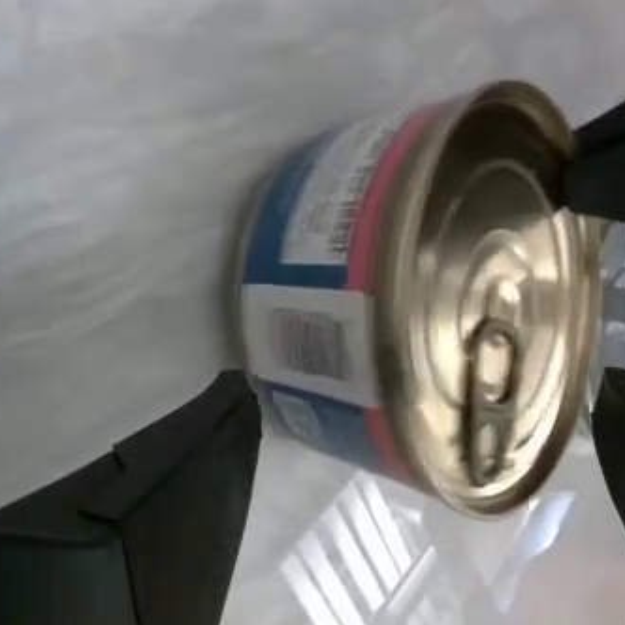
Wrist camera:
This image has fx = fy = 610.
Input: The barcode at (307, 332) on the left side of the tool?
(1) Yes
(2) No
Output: (1)
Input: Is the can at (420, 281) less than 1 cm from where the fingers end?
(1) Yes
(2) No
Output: (2)
